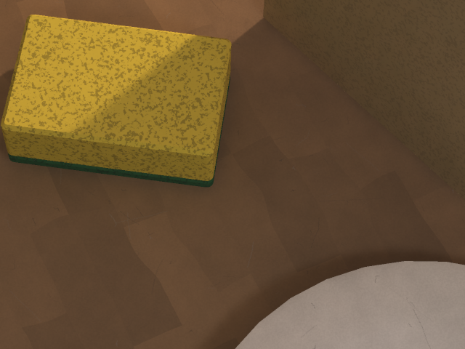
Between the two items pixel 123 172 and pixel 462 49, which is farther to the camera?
pixel 123 172

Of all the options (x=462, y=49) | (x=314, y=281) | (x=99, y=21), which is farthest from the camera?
(x=99, y=21)

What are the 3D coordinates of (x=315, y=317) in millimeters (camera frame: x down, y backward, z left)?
(67, -663, -39)

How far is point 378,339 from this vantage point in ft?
2.19

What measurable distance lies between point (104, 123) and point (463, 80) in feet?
0.57

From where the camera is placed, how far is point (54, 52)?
2.314 feet

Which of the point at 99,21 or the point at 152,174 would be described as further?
the point at 99,21

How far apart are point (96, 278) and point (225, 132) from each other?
10.3cm

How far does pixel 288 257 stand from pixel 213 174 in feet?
0.18

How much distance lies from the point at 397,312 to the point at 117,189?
153mm

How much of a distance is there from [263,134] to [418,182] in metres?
0.08

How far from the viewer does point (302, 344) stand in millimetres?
659

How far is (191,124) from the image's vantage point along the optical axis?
68.7cm

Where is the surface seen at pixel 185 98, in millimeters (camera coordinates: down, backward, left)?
(-37, -694, 23)

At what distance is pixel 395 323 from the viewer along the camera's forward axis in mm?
668

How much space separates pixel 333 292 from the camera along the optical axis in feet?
2.19

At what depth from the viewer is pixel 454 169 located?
69.8 centimetres

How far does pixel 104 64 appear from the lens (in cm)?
70.3

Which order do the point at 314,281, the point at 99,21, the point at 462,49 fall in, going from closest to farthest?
the point at 462,49 < the point at 314,281 < the point at 99,21

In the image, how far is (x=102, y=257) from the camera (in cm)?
69.3

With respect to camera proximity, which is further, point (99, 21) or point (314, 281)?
point (99, 21)

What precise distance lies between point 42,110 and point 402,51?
17.6 centimetres

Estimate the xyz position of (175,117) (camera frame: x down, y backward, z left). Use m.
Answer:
(-0.028, -0.689, 0.028)
